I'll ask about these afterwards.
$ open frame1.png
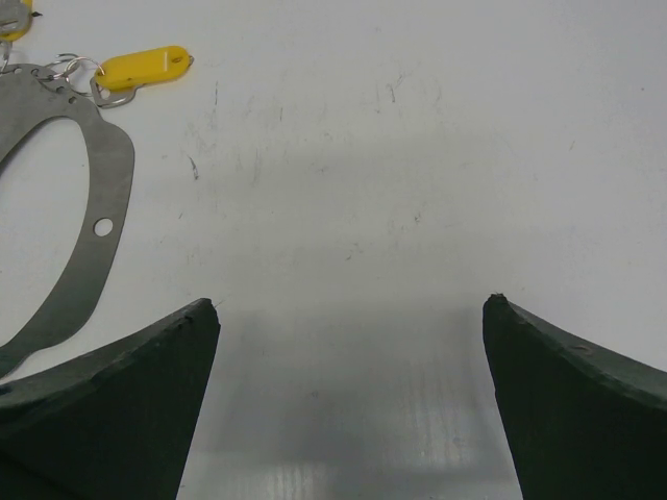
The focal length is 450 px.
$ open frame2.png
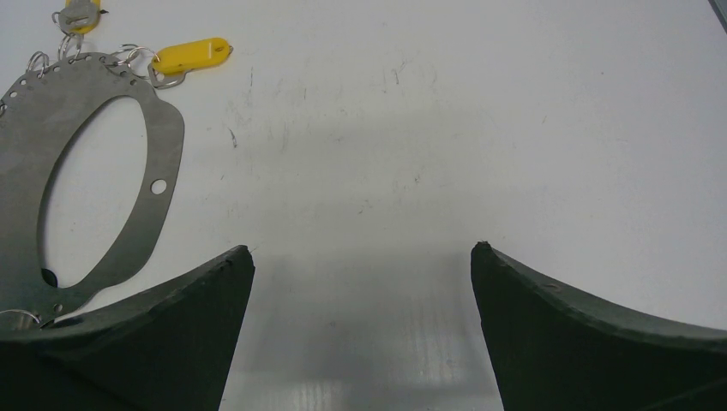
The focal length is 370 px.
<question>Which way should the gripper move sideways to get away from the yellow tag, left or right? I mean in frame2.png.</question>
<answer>right</answer>
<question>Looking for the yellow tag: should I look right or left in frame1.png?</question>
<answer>left</answer>
